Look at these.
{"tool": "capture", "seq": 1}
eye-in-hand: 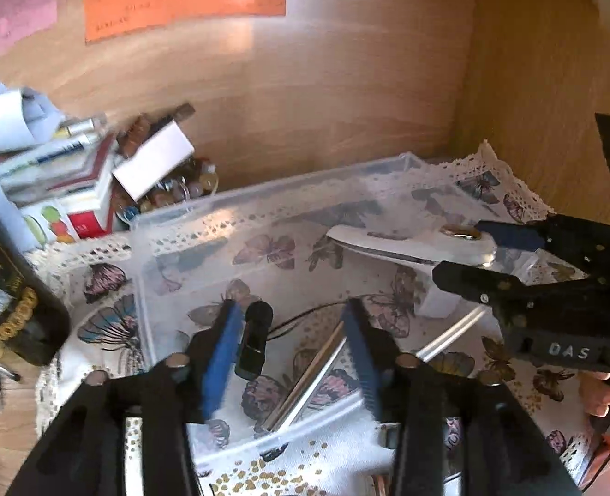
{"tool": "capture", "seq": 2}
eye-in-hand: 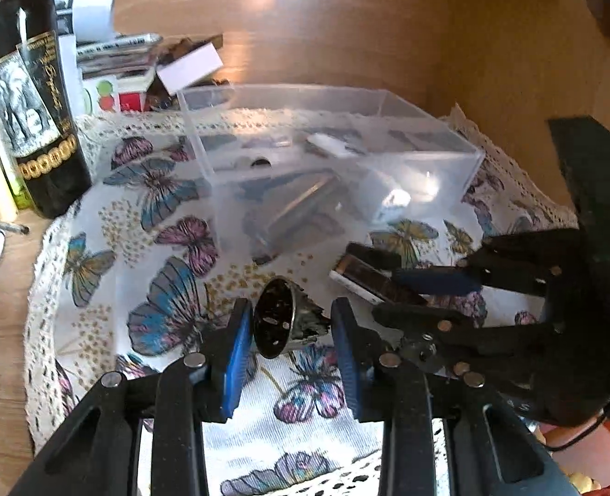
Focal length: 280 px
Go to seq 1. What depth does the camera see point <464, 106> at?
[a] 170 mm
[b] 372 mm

b

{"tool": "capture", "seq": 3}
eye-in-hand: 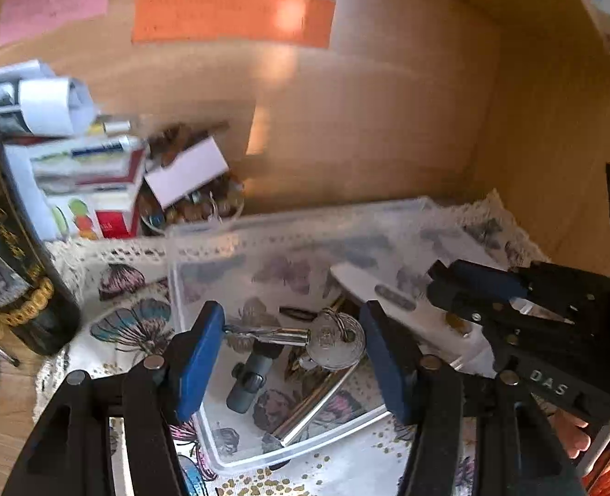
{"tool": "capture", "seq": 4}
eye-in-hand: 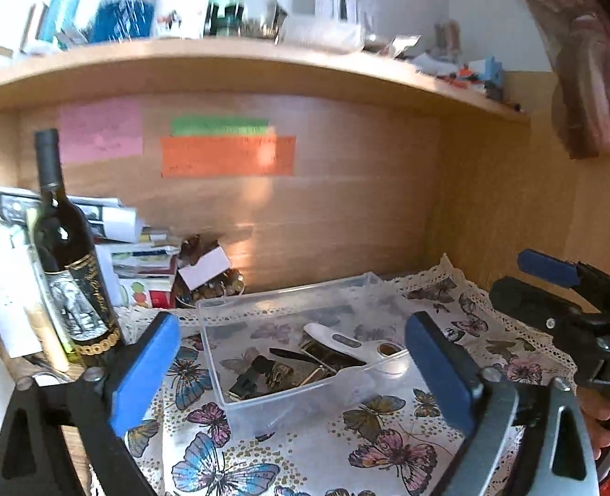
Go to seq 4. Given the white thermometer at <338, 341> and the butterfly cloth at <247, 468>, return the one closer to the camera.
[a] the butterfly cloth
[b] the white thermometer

a

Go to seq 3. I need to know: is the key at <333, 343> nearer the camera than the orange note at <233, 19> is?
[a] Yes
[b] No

a

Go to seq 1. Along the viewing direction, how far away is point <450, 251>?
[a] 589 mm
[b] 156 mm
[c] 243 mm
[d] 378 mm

b

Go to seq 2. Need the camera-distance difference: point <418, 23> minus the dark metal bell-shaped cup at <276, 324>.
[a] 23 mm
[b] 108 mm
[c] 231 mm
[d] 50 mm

c

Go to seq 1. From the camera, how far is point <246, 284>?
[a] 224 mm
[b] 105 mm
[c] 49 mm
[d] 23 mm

a

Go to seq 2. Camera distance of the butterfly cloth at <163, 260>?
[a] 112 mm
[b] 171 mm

b

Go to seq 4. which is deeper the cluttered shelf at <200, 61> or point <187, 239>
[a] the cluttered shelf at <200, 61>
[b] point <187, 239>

b

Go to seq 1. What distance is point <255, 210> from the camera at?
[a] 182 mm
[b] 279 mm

b

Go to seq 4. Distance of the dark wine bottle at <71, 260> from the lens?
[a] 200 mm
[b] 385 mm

a

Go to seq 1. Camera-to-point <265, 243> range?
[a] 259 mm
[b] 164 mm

a

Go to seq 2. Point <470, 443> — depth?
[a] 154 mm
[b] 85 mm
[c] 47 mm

c

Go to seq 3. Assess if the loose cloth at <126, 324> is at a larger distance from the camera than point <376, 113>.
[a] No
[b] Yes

a

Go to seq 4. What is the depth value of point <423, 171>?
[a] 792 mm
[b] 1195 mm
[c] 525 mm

c

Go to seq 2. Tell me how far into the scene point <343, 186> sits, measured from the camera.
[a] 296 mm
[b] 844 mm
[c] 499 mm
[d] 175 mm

d

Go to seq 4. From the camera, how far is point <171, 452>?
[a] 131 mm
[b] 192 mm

b

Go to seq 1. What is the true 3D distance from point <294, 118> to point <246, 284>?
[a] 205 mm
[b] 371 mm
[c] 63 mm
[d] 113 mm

a

